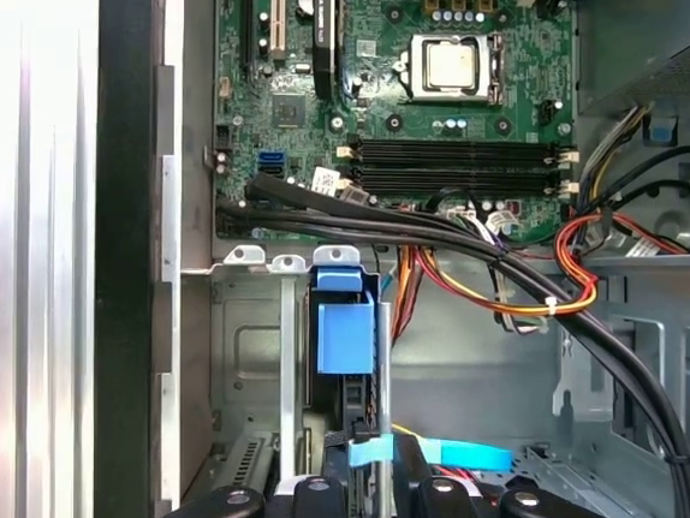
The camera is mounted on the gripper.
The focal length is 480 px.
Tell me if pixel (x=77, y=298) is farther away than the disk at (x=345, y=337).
Yes
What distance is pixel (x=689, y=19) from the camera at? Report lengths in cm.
The camera is 23.8 centimetres from pixel (x=689, y=19).
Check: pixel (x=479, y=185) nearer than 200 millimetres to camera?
No
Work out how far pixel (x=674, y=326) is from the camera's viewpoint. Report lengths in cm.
Looks like 23.4 centimetres.
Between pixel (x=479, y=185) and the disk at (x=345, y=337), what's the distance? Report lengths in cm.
Around 18.6 centimetres, point to point.
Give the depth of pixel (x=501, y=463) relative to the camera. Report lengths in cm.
That's 18.0 centimetres.
